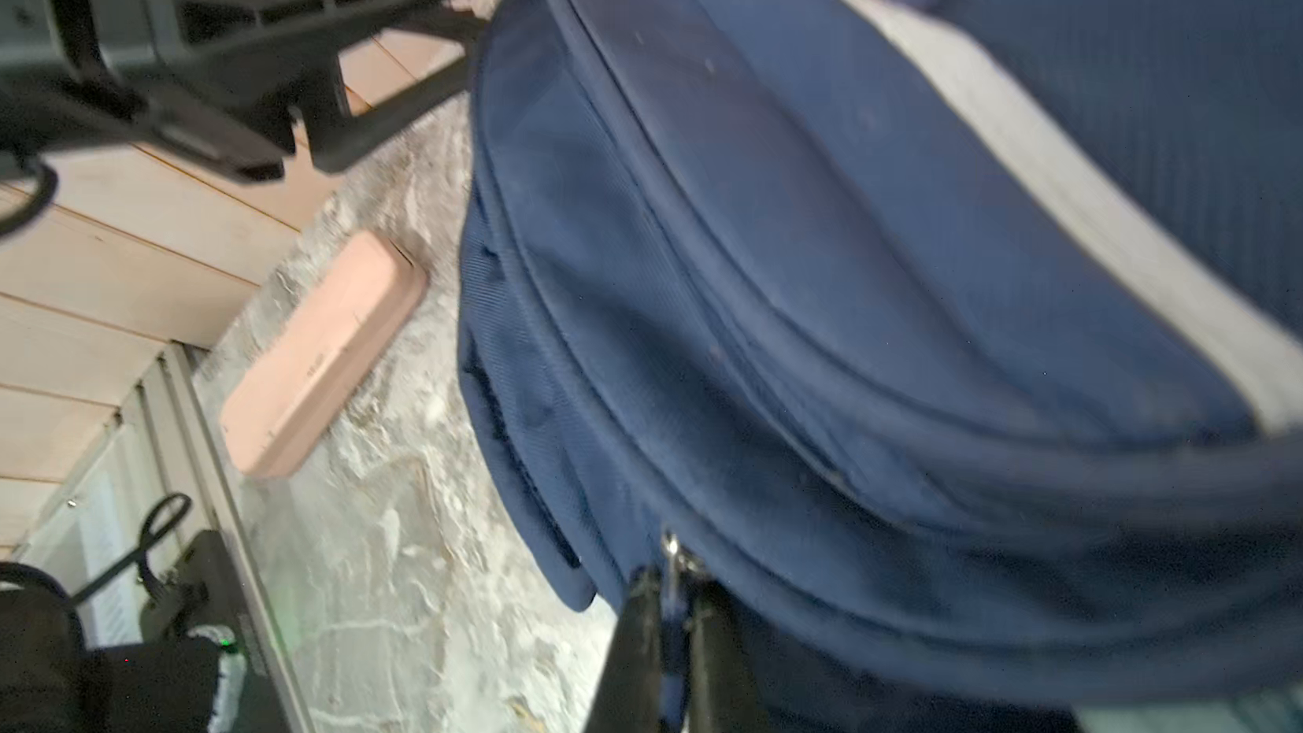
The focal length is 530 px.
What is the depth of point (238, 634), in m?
0.321
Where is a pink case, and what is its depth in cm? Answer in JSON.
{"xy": [292, 390], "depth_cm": 34.7}
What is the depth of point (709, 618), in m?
0.076
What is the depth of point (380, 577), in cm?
30.2
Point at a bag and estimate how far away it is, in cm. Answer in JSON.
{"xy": [964, 233], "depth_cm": 7.6}
